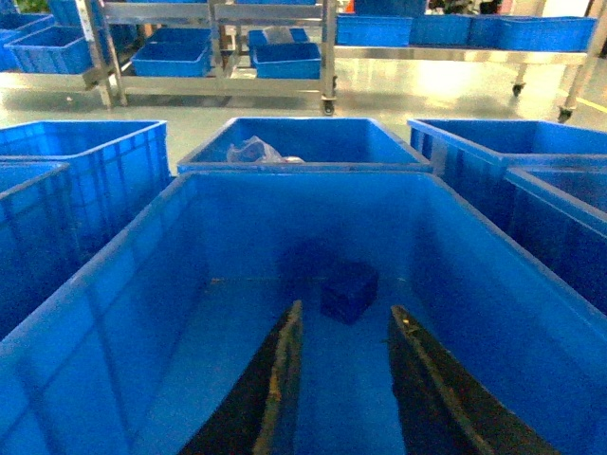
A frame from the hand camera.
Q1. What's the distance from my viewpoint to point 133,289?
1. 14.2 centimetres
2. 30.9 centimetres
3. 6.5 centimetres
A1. 2

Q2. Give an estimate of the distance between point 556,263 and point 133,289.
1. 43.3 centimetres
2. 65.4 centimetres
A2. 1

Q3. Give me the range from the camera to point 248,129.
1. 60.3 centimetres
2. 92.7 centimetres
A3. 2

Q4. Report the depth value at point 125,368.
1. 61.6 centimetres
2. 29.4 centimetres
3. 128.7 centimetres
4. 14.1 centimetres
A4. 2

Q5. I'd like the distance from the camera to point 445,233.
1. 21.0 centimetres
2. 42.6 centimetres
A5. 2

